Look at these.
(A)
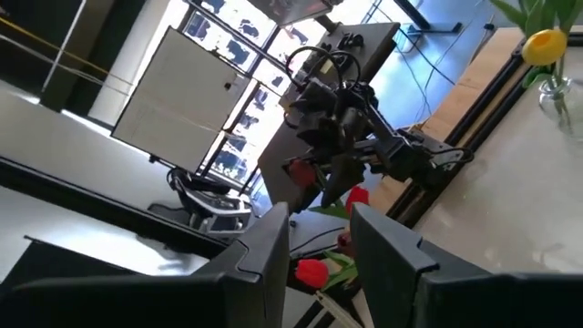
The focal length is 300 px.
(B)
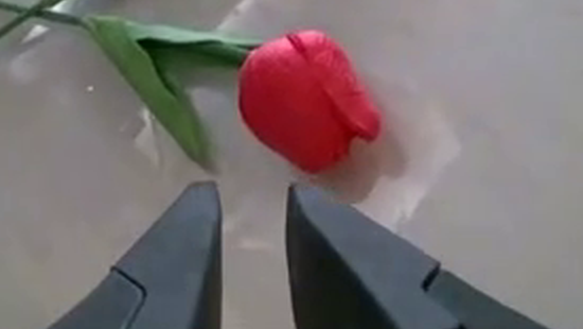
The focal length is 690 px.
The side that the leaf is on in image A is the right.
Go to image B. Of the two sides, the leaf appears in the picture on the left.
